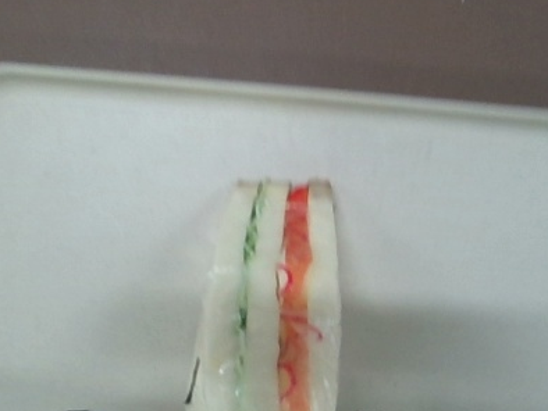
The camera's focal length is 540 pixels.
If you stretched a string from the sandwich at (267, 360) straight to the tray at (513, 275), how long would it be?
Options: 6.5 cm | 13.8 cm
13.8 cm
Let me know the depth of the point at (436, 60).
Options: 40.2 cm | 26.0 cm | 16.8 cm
26.0 cm
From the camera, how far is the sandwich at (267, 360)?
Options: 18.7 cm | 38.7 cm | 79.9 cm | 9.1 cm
18.7 cm
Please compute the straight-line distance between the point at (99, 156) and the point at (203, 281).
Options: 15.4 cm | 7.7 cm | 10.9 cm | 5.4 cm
7.7 cm
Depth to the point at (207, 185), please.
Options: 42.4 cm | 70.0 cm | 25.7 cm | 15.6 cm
25.7 cm
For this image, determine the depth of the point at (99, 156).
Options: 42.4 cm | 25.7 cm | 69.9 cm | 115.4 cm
25.7 cm
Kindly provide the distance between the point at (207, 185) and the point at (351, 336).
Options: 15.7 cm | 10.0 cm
10.0 cm
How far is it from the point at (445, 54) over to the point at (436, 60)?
0.5 cm
